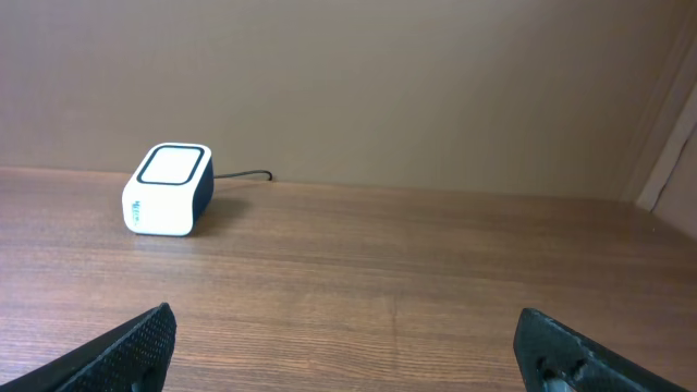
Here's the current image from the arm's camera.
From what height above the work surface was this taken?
About 259 millimetres.

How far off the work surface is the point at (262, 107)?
About 130 millimetres.

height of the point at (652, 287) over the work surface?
About 0 millimetres.

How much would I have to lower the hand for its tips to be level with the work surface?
About 187 millimetres.

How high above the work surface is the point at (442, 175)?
About 28 millimetres.

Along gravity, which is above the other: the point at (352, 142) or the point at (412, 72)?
The point at (412, 72).

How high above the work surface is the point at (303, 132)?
About 93 millimetres.

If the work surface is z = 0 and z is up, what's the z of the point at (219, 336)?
About 0 millimetres.

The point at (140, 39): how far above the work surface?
About 225 millimetres.

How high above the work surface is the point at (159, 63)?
About 190 millimetres.

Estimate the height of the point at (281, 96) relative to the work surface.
About 150 millimetres.

